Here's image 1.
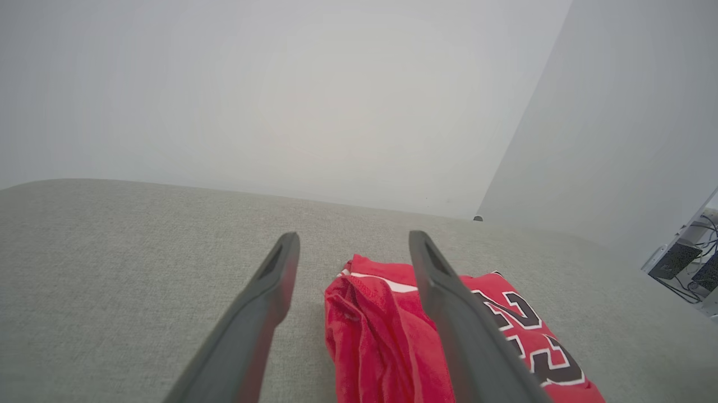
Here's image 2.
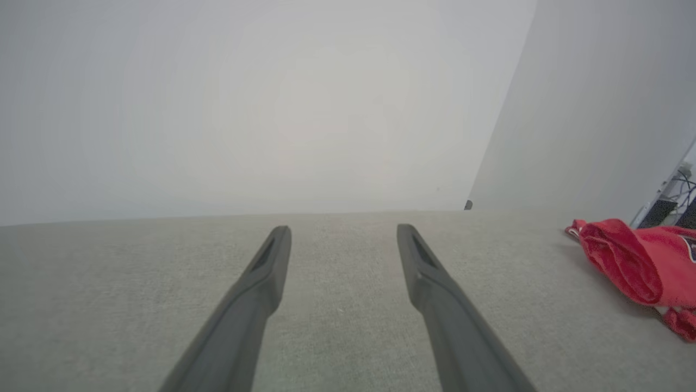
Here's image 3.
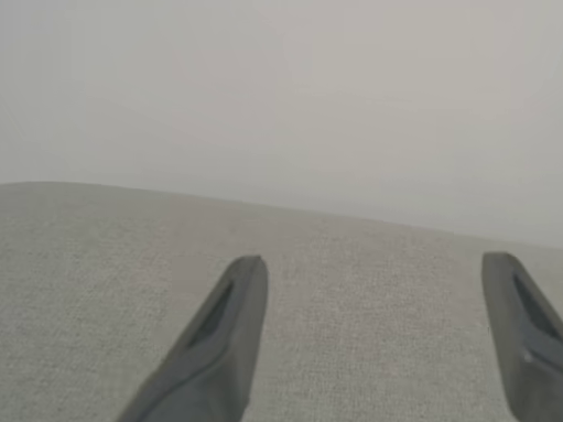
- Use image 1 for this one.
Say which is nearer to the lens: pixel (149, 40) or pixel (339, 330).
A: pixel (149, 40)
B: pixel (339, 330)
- B: pixel (339, 330)
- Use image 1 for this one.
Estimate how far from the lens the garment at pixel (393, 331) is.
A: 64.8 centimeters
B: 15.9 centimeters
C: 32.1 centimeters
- B: 15.9 centimeters
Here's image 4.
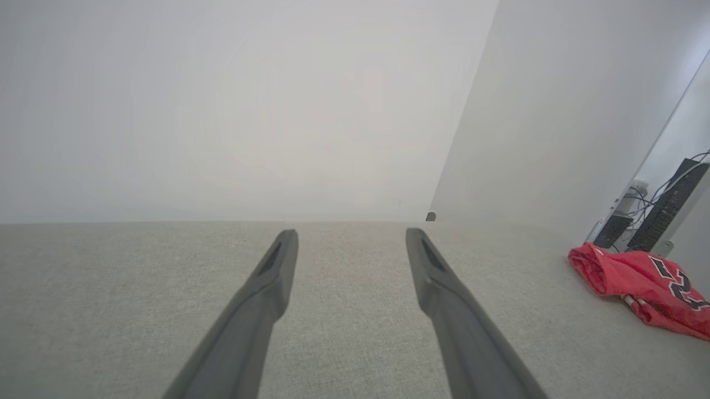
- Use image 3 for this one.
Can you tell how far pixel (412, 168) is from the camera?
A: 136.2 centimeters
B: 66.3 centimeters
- B: 66.3 centimeters
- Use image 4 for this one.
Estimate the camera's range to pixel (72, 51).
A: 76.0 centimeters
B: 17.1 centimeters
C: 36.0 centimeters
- C: 36.0 centimeters
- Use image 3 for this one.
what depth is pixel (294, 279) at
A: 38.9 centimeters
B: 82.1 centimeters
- A: 38.9 centimeters
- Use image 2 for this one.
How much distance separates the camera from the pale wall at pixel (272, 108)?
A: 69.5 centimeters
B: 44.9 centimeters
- B: 44.9 centimeters
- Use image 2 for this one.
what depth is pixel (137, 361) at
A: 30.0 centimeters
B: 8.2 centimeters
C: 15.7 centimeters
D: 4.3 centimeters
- C: 15.7 centimeters
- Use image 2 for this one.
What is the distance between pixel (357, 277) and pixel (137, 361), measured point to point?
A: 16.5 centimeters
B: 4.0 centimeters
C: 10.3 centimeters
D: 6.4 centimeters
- A: 16.5 centimeters
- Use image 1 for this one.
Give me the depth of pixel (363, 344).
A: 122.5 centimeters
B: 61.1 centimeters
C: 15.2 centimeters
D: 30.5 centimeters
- C: 15.2 centimeters
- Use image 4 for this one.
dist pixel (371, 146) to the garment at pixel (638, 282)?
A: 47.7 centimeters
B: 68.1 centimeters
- A: 47.7 centimeters
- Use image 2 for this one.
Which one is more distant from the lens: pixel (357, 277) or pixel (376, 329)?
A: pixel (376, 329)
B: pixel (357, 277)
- B: pixel (357, 277)
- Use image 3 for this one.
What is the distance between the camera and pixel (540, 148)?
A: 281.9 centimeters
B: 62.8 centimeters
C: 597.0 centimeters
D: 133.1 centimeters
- B: 62.8 centimeters
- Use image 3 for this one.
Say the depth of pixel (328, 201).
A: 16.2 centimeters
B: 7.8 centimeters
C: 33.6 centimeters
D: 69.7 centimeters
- D: 69.7 centimeters
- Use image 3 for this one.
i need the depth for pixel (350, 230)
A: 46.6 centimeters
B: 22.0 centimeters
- A: 46.6 centimeters
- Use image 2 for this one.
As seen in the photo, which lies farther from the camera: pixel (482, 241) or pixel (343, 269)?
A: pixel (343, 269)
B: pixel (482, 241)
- B: pixel (482, 241)
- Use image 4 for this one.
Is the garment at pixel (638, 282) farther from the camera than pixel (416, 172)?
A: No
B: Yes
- A: No
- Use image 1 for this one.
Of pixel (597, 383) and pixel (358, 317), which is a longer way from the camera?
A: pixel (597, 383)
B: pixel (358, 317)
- A: pixel (597, 383)
